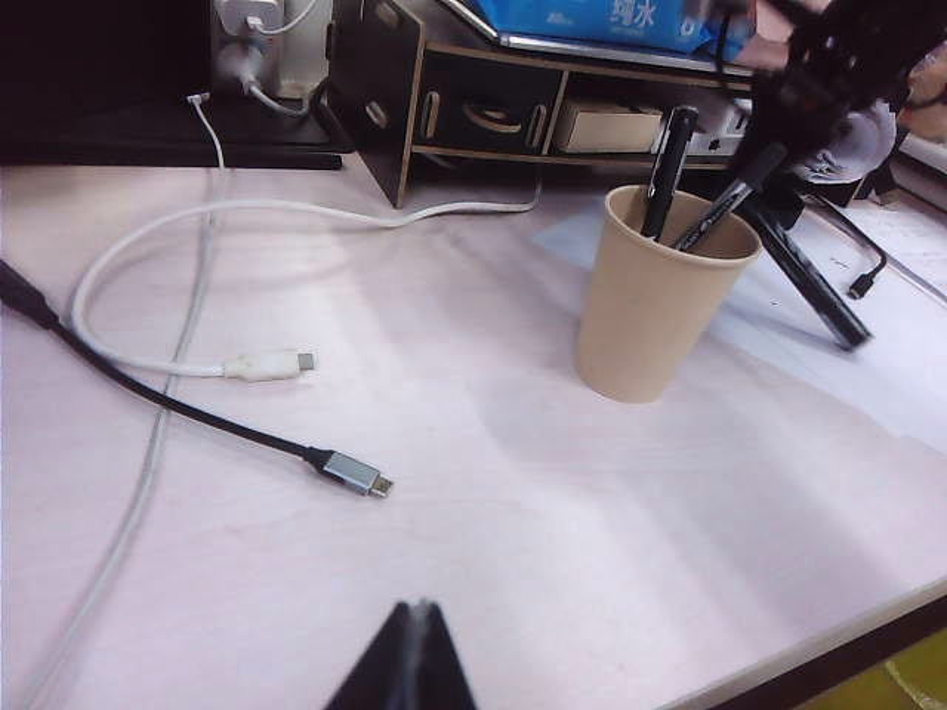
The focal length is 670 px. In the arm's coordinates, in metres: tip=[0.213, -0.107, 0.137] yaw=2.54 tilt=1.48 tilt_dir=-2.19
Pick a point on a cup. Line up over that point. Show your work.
Cup: at (656, 295)
Spot straight below the gripper: below the picture
Error right in the picture ~ 0.096 m
Error up in the picture ~ 0.212 m
Picture right, in the arm's axes = (cos(yaw), sin(yaw)) = (cos(2.54), sin(2.54)) = (-0.824, 0.566)
Picture up, in the arm's axes = (-sin(yaw), cos(yaw)) = (-0.566, -0.824)
Move = error right * picture right + error up * picture up = 0.096 * (-0.824, 0.566) + 0.212 * (-0.566, -0.824) = (-0.199, -0.120) m
Target = tip + move = (0.213, -0.107) + (-0.199, -0.120) = (0.014, -0.227) m
Distance to move = sqrt((-0.199)**2 + (-0.120)**2) = 0.232 m
Lined up before the move (within 0.02 m)? 0.232 >= 0.02, so no
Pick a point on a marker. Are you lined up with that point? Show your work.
Marker: at (682, 122)
Spot straight below the gripper: below the picture
Error right in the picture ~ 0.096 m
Error up in the picture ~ 0.263 m
Picture right, in the arm's axes = (cos(yaw), sin(yaw)) = (cos(2.54), sin(2.54)) = (-0.824, 0.566)
Picture up, in the arm's axes = (-sin(yaw), cos(yaw)) = (-0.566, -0.824)
Move = error right * picture right + error up * picture up = 0.096 * (-0.824, 0.566) + 0.263 * (-0.566, -0.824) = (-0.228, -0.162) m
Target = tip + move = (0.213, -0.107) + (-0.228, -0.162) = (-0.015, -0.269) m
Distance to move = sqrt((-0.228)**2 + (-0.162)**2) = 0.280 m
Lined up (within 0.02 m)? 0.280 >= 0.02, so no
